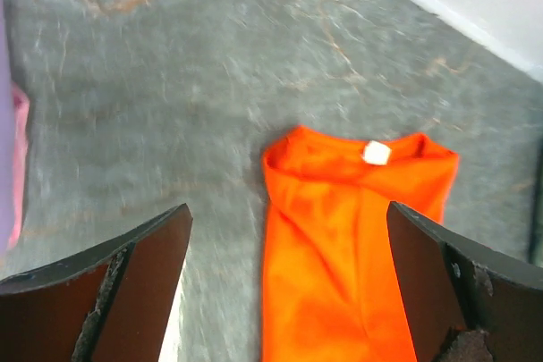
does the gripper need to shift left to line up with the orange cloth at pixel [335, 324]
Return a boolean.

False

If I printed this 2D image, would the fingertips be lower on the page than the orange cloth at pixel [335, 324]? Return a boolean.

False

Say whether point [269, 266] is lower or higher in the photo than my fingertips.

Lower

